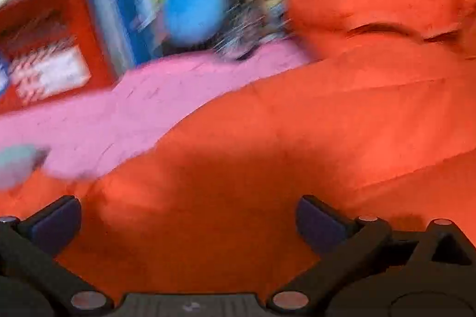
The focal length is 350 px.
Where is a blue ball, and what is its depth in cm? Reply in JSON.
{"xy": [196, 4], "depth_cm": 32.5}
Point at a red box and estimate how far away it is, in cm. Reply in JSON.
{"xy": [37, 50], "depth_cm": 37.3}
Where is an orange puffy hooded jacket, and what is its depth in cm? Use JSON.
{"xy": [428, 111], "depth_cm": 14.6}
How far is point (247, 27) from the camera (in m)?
0.346
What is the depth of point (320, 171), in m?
0.139
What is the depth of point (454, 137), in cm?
13.0
